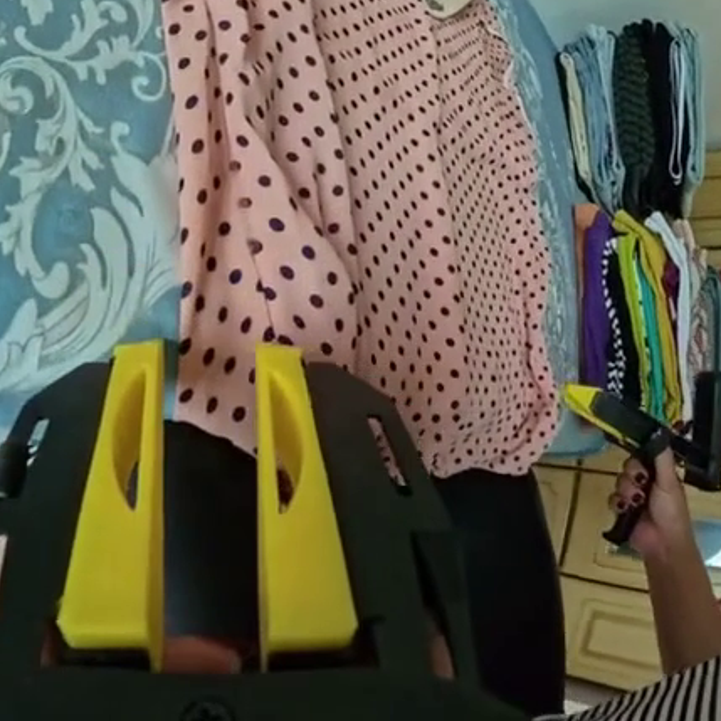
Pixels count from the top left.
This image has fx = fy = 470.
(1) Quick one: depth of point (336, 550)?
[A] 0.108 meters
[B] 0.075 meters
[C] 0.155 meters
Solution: B
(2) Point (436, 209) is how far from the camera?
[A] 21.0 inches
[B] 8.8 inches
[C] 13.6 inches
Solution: C
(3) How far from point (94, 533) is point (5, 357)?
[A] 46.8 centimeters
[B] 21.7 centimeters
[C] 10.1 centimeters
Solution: C
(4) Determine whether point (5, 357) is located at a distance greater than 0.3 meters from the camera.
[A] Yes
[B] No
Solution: B
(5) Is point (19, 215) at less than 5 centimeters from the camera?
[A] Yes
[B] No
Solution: B
